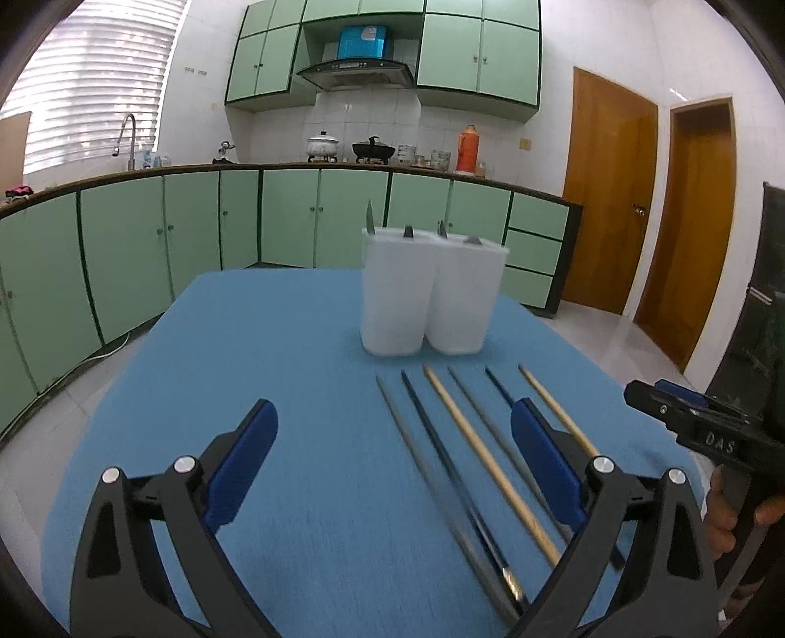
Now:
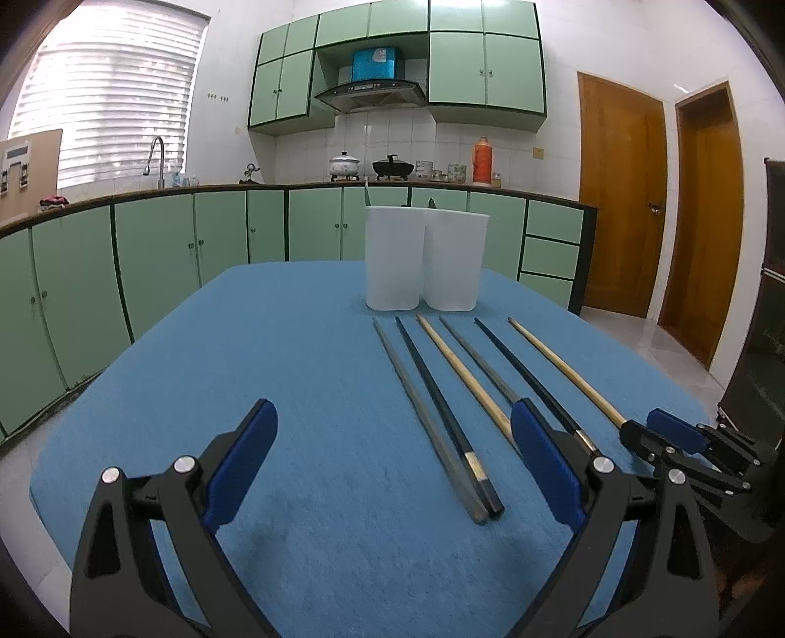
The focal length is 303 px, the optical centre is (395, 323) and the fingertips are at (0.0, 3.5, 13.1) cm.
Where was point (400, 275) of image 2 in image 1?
[404, 316]
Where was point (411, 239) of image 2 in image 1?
[419, 278]
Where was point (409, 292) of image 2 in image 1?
[413, 334]
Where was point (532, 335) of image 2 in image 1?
[544, 390]
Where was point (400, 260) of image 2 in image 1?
[405, 300]
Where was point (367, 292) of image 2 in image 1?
[363, 328]
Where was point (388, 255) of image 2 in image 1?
[395, 291]
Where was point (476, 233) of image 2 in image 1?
[491, 271]
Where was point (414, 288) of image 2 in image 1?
[418, 329]
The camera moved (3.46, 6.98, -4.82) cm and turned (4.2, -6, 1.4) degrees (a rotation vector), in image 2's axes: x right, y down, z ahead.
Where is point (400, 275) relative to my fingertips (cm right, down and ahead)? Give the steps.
Match in image 1: (404, 316)
Lens distortion: small
With the camera's turn undone = (404, 316) rotated by (-4.2, 6, -1.4) degrees = (436, 338)
Parallax in y = 338 − 275 = 63 px
Pixels from centre = 338 − 323 = 15 px
Depth = (focal length × move down − pixels from centre × move ahead) ÷ parallax = (303 × 6.98 − 15 × (-4.82)) ÷ 63 = (2114.94 − (-72.3)) ÷ 63 = 2187.24 ÷ 63 = 34.7 cm
Right of the camera = (x − centre x) × depth ÷ focal length = (400 − 395) × 34.7 ÷ 303 = 0.6 cm
Down from the camera = (y − centre y) × depth ÷ focal length = (275 − 323) × 34.7 ÷ 303 = -5.5 cm
From the fingertips = (right, down, depth) − fingertips = (0.6, -5.5, 34.7) − (0.0, 3.5, 13.1) = (0.6, -9.0, 21.6) cm
Would the fingertips close on that exact spot? no
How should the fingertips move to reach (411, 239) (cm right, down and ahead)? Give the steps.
Match in image 1: (419, 278)
Lens distortion: small
With the camera's turn undone = (419, 278) rotated by (-4.2, 6, -1.4) degrees = (450, 299)
Parallax in y = 299 − 239 = 60 px
Pixels from centre = 299 − 323 = -24 px
Depth = (focal length × move down − pixels from centre × move ahead) ÷ parallax = (303 × 6.98 − (-24) × (-4.82)) ÷ 60 = (2114.94 − 115.68) ÷ 60 = 1999.26 ÷ 60 = 33.3 cm
Right of the camera ≈ 1.8 cm
Down from the camera ≈ -9.5 cm
From the fingertips = (right, down, depth) − fingertips = (1.8, -9.5, 33.3) − (0.0, 3.5, 13.1) = (1.8, -13.0, 20.2) cm
Would the fingertips close on that exact spot? no
